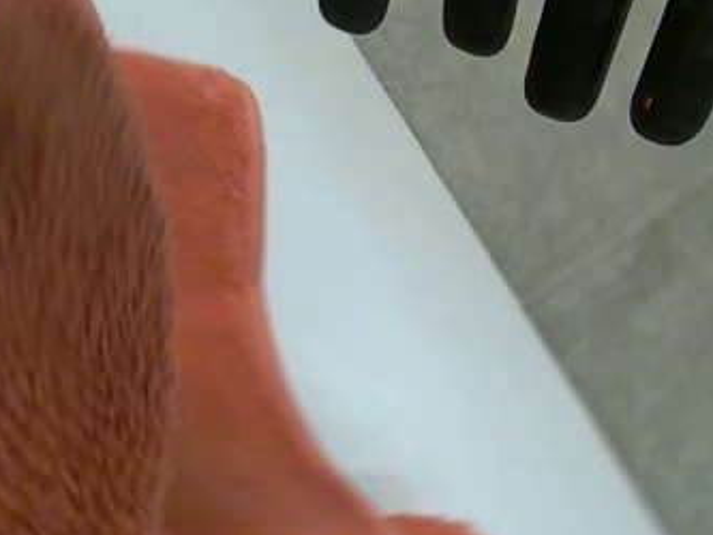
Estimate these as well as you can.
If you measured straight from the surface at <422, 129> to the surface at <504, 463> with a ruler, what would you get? Roughly 0.342 metres.
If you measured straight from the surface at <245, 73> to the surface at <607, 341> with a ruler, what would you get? Roughly 0.323 metres.
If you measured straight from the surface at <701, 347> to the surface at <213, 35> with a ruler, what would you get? Roughly 0.392 metres.
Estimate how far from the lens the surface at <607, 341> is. Roughly 0.625 metres.
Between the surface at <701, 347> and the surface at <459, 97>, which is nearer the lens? The surface at <701, 347>.
